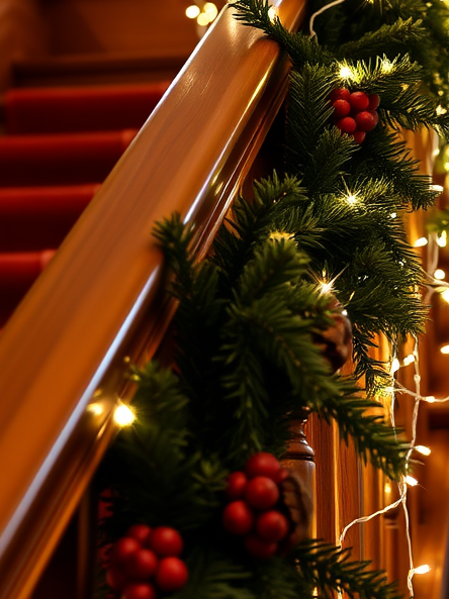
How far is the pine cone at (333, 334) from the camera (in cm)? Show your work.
Edge pixels: (333, 297), (334, 371)
Actual span ≈ 6.1 cm
Span in the image = √((334 - 333)² + (371 - 297)²) = 74 px
Focal length ≈ 1310 px
Depth = focal length · actual span / span in the image = 1310 · 6.1 / 74 = 108.0 cm
